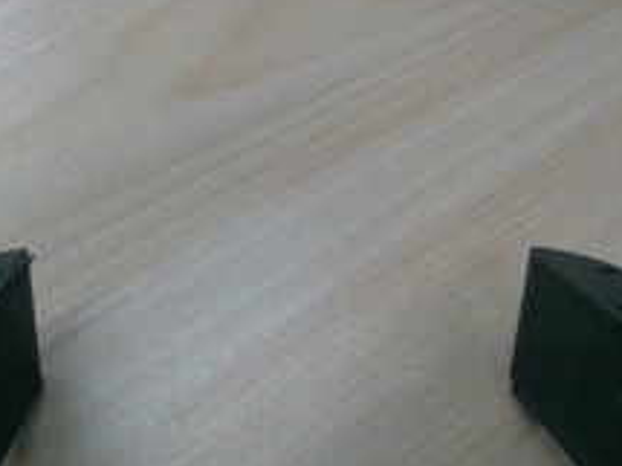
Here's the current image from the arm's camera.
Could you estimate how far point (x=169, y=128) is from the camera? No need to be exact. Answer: 129 mm
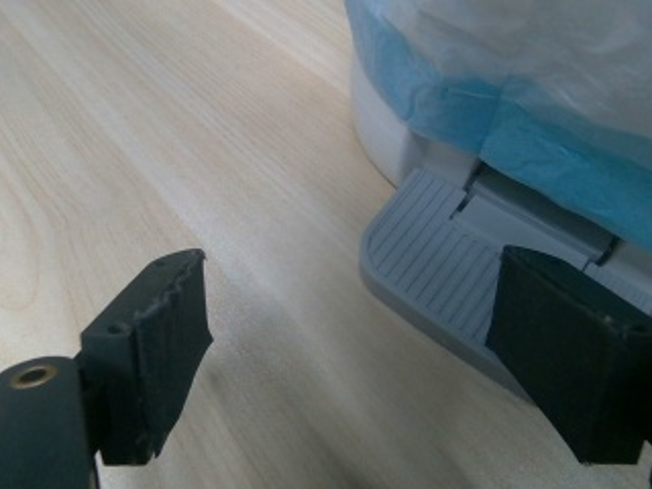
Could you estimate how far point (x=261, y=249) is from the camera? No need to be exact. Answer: 131 mm
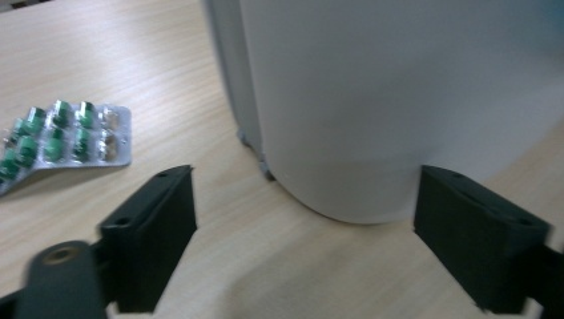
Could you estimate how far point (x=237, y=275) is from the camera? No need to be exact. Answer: 134 mm
